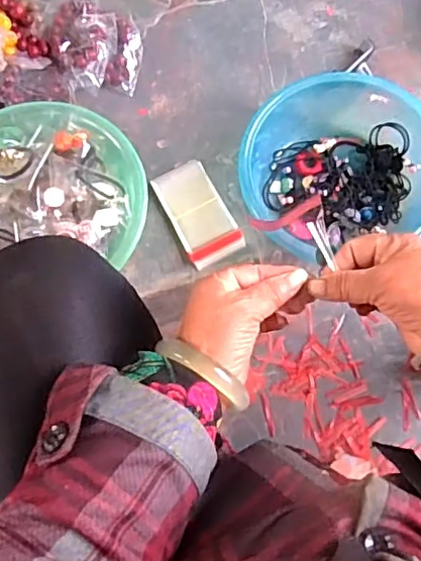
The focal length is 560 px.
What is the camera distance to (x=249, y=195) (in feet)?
1.98

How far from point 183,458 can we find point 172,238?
0.35 metres

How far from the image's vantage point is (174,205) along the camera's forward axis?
667 millimetres

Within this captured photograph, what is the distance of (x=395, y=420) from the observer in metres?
0.77

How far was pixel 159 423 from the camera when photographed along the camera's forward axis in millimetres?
349

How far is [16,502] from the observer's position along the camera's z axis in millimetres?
343

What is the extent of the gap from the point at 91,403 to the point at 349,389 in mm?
519

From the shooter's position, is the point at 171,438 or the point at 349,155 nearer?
the point at 171,438

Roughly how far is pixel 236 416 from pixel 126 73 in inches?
18.98

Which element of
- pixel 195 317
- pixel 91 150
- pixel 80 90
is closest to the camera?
pixel 195 317

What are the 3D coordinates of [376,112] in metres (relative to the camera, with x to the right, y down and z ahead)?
(0.204, -0.207, 0.672)

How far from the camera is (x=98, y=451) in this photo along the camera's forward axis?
34.5cm

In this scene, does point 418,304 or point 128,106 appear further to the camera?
point 128,106

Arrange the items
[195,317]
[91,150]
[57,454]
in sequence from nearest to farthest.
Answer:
[57,454], [195,317], [91,150]

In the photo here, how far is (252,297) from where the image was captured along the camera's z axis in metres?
0.40

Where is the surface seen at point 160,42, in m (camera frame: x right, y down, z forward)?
(-0.066, -0.311, 0.718)

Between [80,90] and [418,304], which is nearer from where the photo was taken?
[418,304]

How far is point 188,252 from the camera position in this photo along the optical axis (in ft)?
2.13

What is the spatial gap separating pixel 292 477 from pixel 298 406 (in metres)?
0.41

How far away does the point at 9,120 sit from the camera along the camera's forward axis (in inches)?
26.73

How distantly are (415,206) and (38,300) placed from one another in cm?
43.8

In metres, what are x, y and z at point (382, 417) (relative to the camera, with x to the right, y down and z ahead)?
(0.235, 0.186, 0.776)

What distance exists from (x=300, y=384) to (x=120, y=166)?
1.286ft
